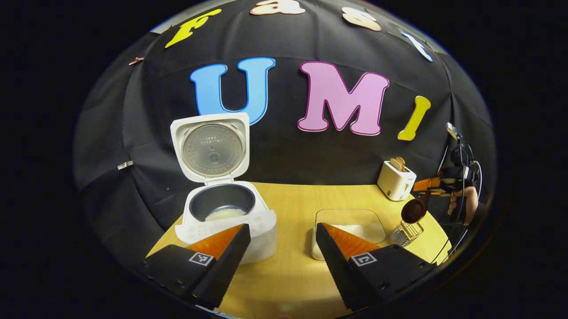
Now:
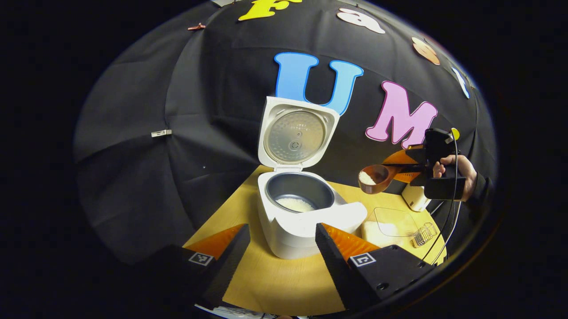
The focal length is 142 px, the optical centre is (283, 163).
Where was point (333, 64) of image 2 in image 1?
[240, 64]
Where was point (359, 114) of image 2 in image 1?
[284, 108]
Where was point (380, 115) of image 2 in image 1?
[309, 103]
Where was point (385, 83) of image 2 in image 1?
[304, 65]
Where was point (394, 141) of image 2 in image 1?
[338, 128]
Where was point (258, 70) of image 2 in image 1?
[182, 91]
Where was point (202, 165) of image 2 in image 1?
[166, 187]
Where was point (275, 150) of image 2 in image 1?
[198, 167]
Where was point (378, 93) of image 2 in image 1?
[300, 79]
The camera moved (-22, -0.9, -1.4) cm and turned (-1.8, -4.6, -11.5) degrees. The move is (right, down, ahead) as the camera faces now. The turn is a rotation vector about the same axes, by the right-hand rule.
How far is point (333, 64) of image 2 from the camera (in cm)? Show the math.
In image 1: (240, 64)
Lens distortion: too large to triangulate
Estimated depth ≈ 37.7 cm
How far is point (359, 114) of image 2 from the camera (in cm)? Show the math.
In image 1: (284, 108)
Lens distortion: too large to triangulate
Estimated depth ≈ 48.3 cm
